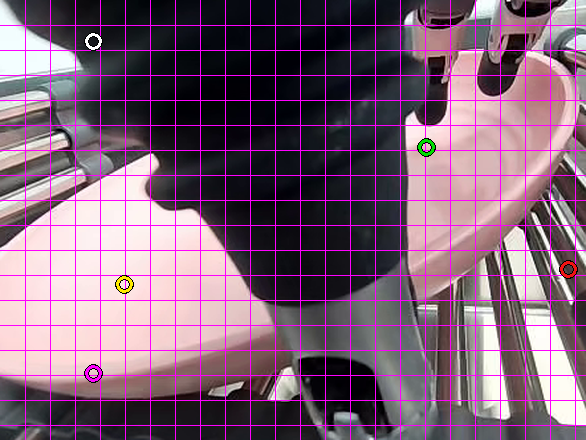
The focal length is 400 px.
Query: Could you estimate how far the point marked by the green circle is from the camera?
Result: 19.4 centimeters
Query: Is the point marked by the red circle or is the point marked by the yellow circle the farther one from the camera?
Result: the point marked by the yellow circle
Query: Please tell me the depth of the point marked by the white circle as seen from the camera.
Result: 4.8 centimeters
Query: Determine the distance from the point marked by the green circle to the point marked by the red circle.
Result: 10.5 centimeters
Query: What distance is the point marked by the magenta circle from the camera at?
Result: 8.8 centimeters
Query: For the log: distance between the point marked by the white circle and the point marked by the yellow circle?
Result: 15.6 centimeters
